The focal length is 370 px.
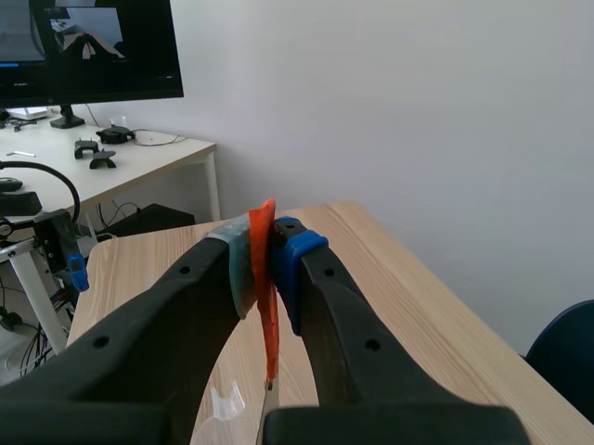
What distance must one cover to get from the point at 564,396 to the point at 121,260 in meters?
0.764

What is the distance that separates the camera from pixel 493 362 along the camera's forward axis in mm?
507

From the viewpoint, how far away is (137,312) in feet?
0.231

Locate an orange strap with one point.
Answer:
[269,314]

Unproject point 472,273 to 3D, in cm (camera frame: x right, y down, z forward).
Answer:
(49.3, 15.5, 104.8)

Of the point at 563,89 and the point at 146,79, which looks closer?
the point at 563,89

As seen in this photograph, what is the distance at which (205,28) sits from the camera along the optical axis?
1.110 m

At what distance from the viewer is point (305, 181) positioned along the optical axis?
1190mm

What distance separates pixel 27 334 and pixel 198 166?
946 mm

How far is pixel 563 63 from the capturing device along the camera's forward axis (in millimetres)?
733

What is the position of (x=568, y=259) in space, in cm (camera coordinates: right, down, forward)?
(66.6, 9.7, 89.9)

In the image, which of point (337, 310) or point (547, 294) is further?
point (547, 294)

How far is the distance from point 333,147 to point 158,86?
0.558 meters

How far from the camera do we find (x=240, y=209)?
1.397 meters

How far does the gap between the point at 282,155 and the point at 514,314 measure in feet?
2.782

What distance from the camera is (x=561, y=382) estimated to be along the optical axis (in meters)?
0.518

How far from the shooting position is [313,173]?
45.75 inches
